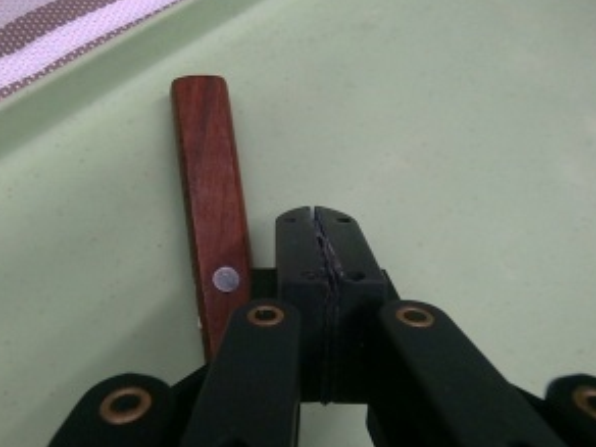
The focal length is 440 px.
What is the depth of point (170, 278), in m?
0.114
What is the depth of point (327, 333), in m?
0.077
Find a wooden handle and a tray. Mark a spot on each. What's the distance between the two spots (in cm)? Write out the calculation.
Wooden handle: pixel (199, 92), depth: about 12.9 cm
Tray: pixel (466, 107), depth: about 15.2 cm
Offset in the image plane: about 8.8 cm
Depth offset = 15.2 - 12.9 = 2.3 cm
Straight-line distance = sqrt(offset in the image plane^2 + depth offset^2) = sqrt(8.8^2 + 2.3^2) = 9.1 cm
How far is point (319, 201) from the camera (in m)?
0.129
